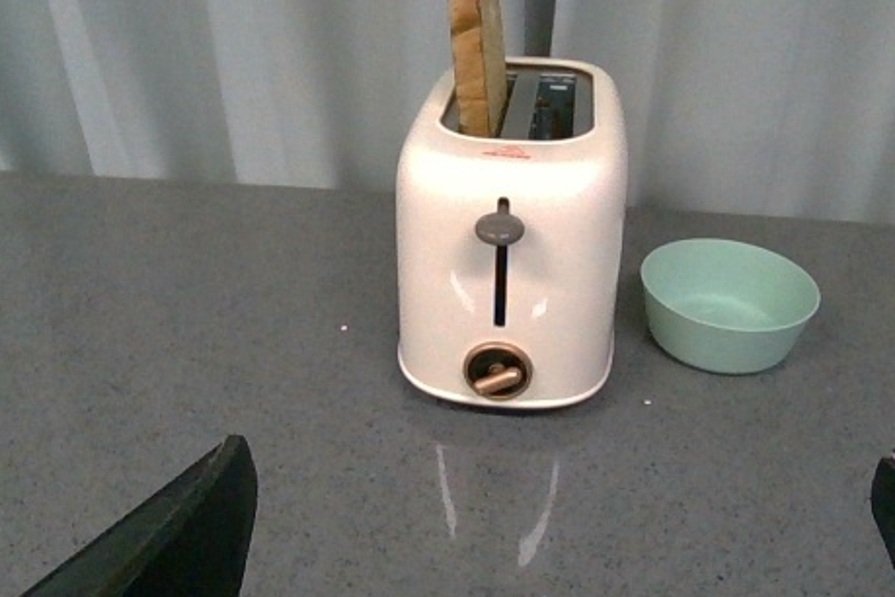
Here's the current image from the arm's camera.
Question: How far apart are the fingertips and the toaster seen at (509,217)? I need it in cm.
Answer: 29.2

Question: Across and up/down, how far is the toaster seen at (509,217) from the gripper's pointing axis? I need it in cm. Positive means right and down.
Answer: (0.2, 8.6)

